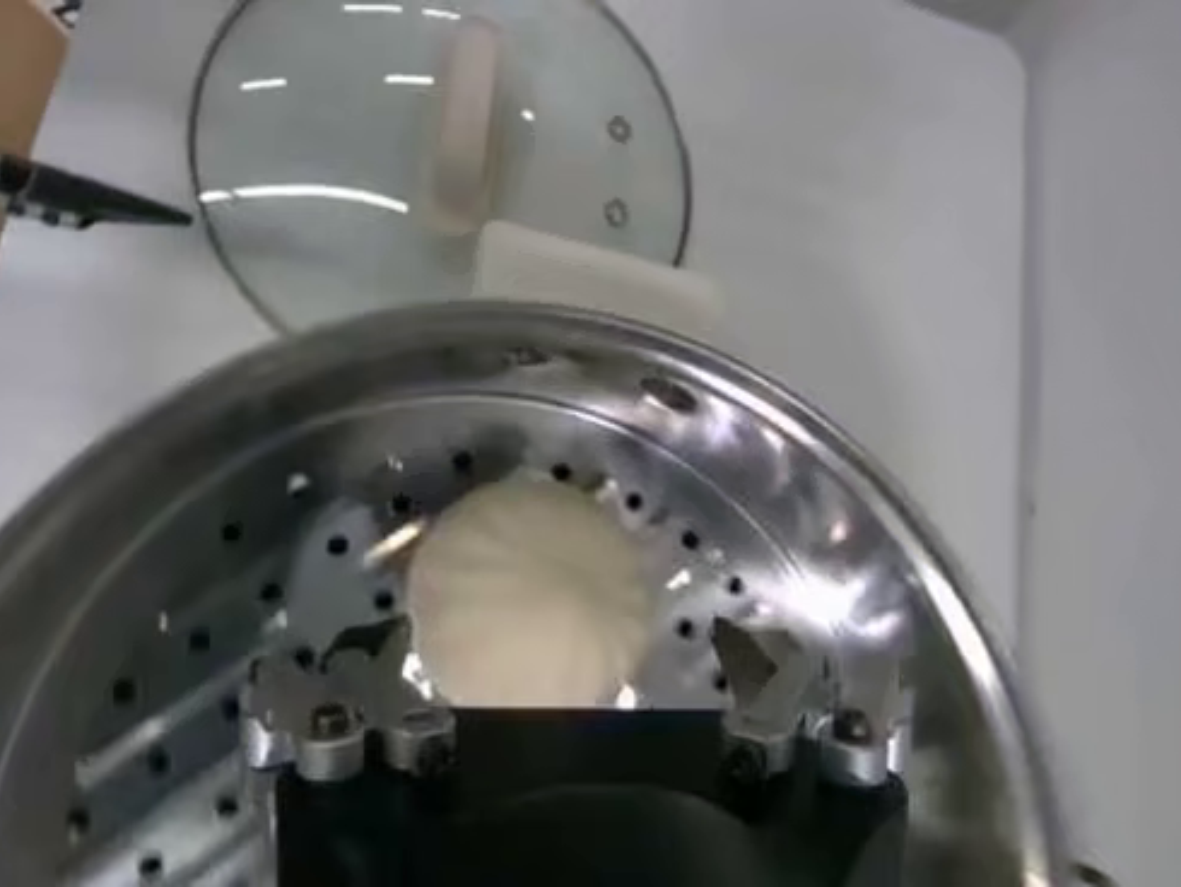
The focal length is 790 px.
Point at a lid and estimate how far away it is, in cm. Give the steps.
Pixel: (398, 121)
Edges: (197, 178), (667, 96)
Size in pixels = √((667 − 197)² + (178 − 96)²) = 477 px
Physical size ≈ 27.7 cm
Depth = focal length × physical size ÷ size in pixels = 790 × 27.7 ÷ 477 = 45.9 cm
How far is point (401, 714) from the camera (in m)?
0.146
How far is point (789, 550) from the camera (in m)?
0.244
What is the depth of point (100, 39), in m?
0.417
